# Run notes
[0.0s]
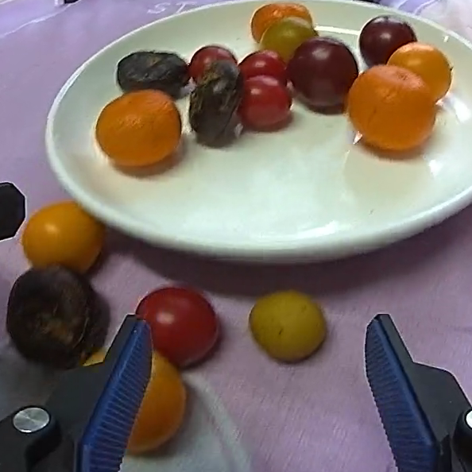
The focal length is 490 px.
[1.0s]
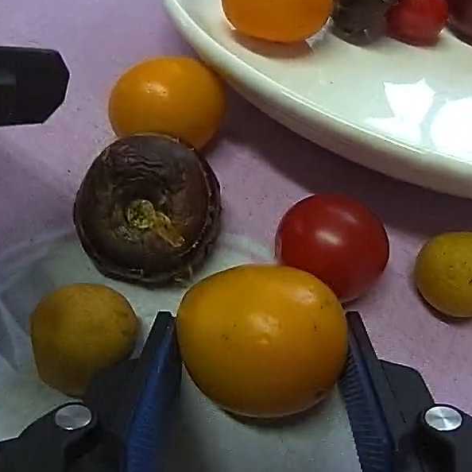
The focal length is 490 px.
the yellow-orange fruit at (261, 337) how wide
Roughly 3.8cm
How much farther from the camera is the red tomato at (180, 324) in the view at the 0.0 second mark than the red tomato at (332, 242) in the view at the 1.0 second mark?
4.3cm
